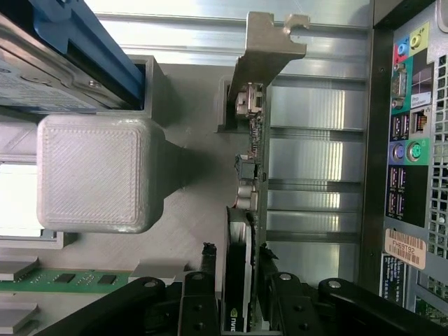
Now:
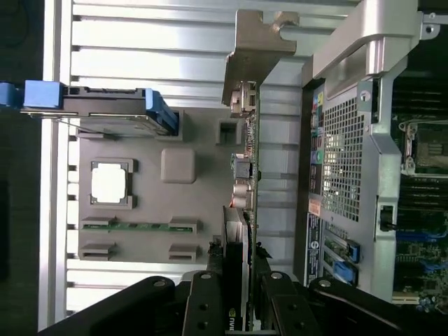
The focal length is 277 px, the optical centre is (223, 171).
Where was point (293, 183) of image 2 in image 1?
[354, 199]
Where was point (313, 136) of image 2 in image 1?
[394, 115]
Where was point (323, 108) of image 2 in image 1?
[433, 52]
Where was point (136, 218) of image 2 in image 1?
[73, 263]
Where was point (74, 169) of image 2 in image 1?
out of view
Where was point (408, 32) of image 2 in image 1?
out of view
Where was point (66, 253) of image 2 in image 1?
out of view
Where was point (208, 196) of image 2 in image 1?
[203, 222]
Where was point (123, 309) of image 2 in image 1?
on the gripper
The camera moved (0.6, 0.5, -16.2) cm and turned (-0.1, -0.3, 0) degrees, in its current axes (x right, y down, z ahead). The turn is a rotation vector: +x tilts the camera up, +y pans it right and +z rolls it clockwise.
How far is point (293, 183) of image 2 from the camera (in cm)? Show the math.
Same point in image 1: (354, 199)
Lens distortion: small
Without the rotation = (354, 199) rotated by (0.1, 0.3, 0) degrees = (356, 199)
Parallax in x = 356 − 293 = 63 px
Pixels from centre = 356 − 223 = 133 px
Depth = (focal length × move right − pixels from centre × move ahead) ÷ parallax = (277 × 0.6 − 133 × (-16.2)) ÷ 63 = (166.2 − (-2154.6)) ÷ 63 = 2320.8 ÷ 63 = 36.8 cm
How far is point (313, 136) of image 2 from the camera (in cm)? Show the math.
Same point in image 1: (394, 115)
Lens distortion: small
Without the rotation = (394, 115) rotated by (0.1, 0.3, 0) degrees = (396, 114)
Parallax in x = 396 − 313 = 83 px
Pixels from centre = 396 − 223 = 173 px
Depth = (focal length × move right − pixels from centre × move ahead) ÷ parallax = (277 × 0.6 − 173 × (-16.2)) ÷ 83 = (166.2 − (-2802.6)) ÷ 83 = 2968.8 ÷ 83 = 35.8 cm
